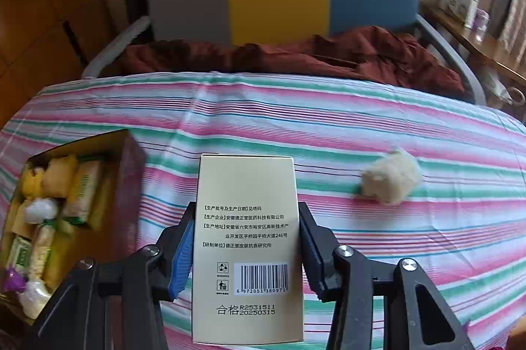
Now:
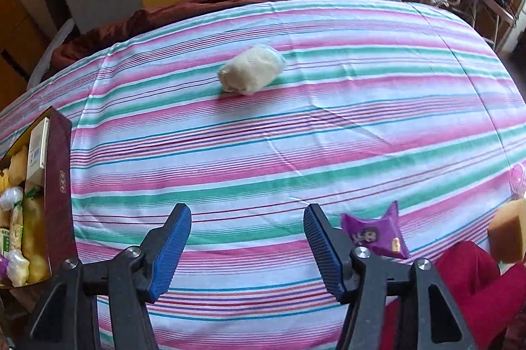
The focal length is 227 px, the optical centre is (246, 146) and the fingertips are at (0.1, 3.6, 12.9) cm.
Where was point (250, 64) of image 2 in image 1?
[402, 178]
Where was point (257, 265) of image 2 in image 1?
out of view
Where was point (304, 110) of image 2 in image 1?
[425, 230]
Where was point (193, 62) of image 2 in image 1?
[323, 141]
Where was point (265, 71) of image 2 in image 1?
[409, 186]
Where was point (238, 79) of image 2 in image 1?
[387, 190]
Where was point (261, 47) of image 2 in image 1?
[405, 155]
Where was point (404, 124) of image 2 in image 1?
[485, 250]
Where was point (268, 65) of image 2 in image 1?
[412, 180]
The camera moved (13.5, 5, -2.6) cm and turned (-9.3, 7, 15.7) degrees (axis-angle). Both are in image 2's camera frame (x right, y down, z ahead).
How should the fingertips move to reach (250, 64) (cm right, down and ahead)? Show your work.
Same point in image 1: (402, 178)
Lens distortion: too large to triangulate
Depth: about 24.6 cm
Right of the camera: about 0.4 cm
Down from the camera: about -9.3 cm
From the fingertips = (right, down, depth) - fingertips = (0.4, -9.3, 24.6) - (0.1, 3.6, 12.9) = (0.3, -12.9, 11.7) cm
Between the fingers? no
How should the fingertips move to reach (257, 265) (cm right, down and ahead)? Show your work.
Same point in image 1: out of view, so can't triangulate
Depth: about 18.5 cm
Right of the camera: about 0.9 cm
Down from the camera: about 10.7 cm
From the fingertips = (right, down, depth) - fingertips = (0.9, 10.7, 18.5) - (0.1, 3.6, 12.9) = (0.8, 7.1, 5.6) cm
Between the fingers? no
